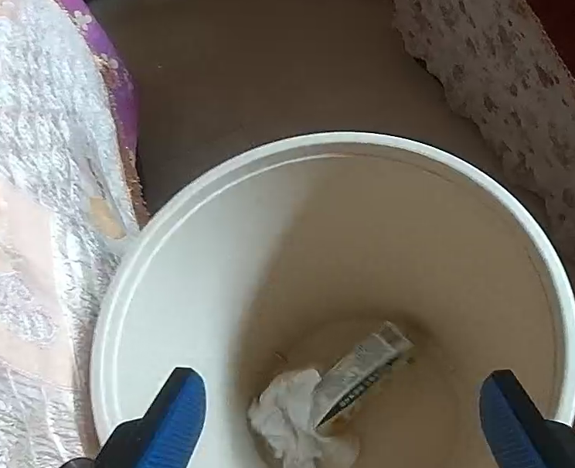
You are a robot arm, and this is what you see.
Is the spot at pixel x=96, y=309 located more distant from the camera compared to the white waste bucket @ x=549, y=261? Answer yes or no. Yes
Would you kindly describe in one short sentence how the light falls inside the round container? The left side of the inside is brightly lit, while the rest is in shadow.
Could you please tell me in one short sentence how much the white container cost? I'm afraid the photo can't show how much the container cost.
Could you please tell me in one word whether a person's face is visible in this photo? No
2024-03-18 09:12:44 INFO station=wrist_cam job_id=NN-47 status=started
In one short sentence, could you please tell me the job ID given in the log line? The job ID in the log line is NN-47.
